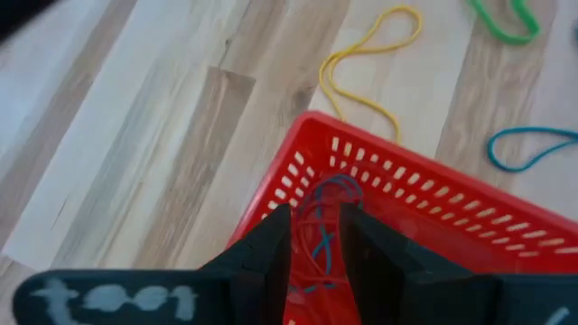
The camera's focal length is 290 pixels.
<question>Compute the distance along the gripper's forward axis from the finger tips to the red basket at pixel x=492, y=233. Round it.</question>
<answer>3 cm along the approach axis.</answer>
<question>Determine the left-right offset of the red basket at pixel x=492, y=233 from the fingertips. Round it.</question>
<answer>My estimate is 10 cm to the right.</answer>
